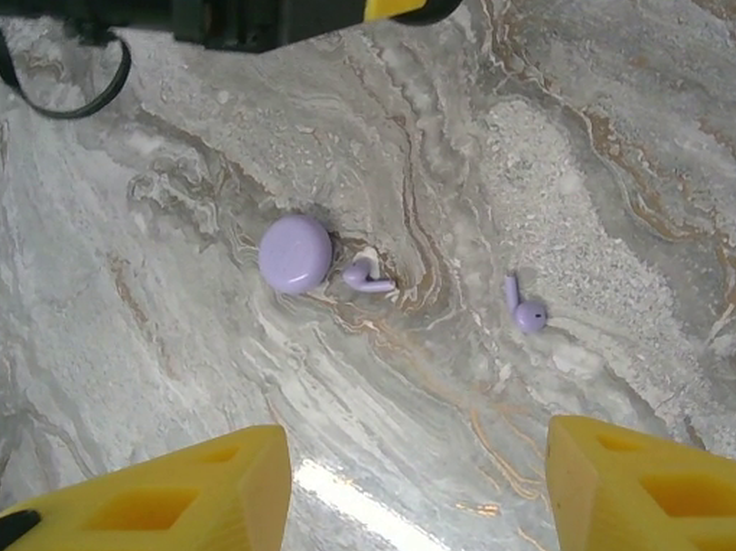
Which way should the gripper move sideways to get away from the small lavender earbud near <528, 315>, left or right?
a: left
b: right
a: left
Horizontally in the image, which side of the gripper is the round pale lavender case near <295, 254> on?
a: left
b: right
a: left
